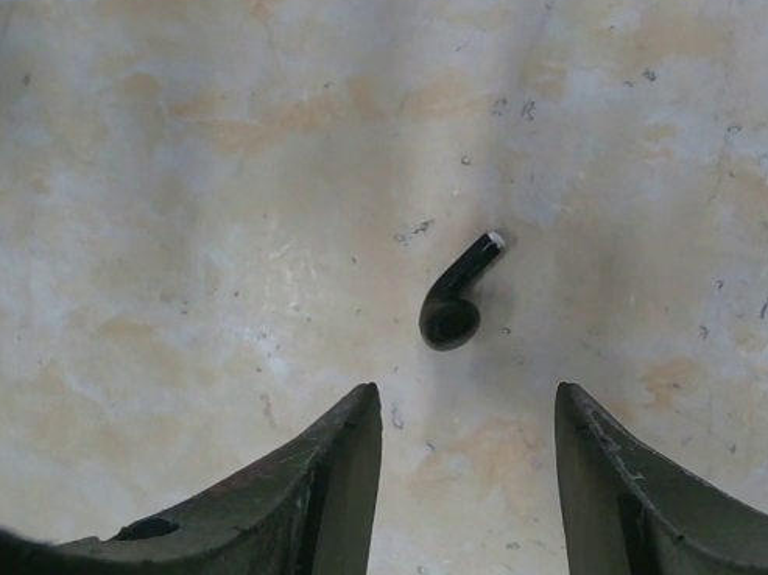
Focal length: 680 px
Q: how far are the fingertips from the tiny black earbud?
[a] 18 millimeters
[b] 7 millimeters
[c] 11 millimeters
[d] 29 millimeters
Answer:
d
